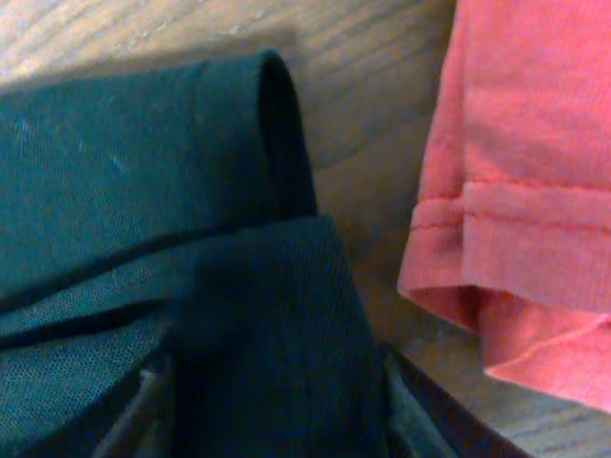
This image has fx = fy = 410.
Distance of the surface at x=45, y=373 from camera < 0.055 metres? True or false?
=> False.
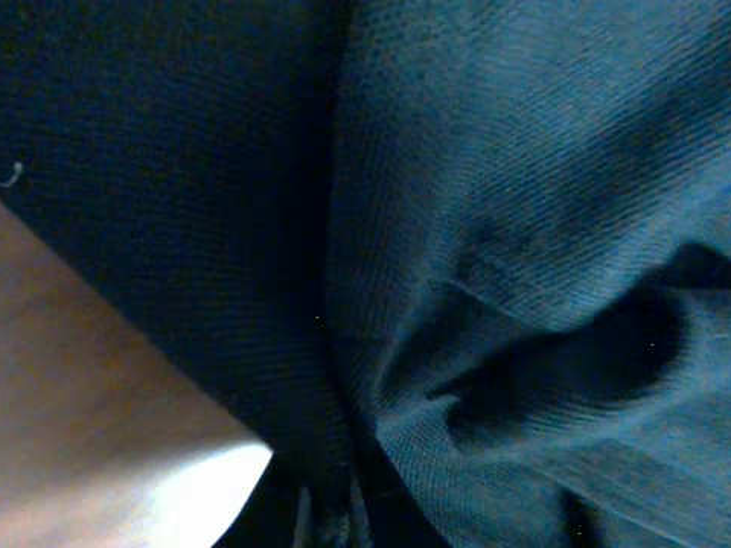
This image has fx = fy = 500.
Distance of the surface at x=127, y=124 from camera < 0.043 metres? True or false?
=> False.
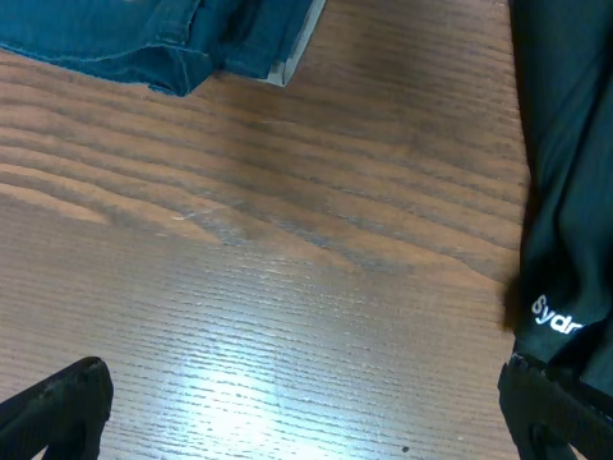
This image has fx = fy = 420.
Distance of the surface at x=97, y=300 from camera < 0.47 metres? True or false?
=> True.
